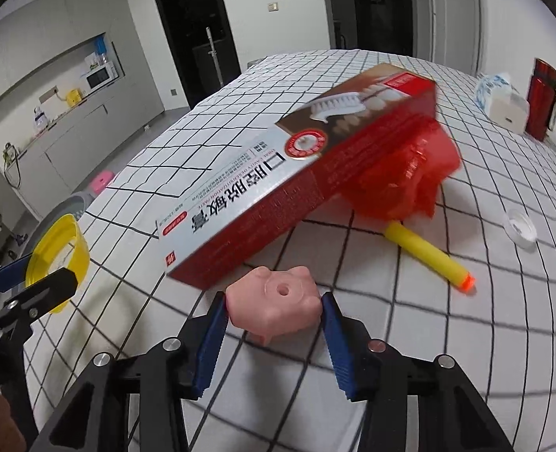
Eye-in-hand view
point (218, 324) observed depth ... 9.0 cm
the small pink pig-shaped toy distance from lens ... 10.4 cm
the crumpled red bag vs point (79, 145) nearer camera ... The crumpled red bag
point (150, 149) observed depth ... 32.0 cm
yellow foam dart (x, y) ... (426, 255)
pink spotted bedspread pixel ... No pink spotted bedspread in this image
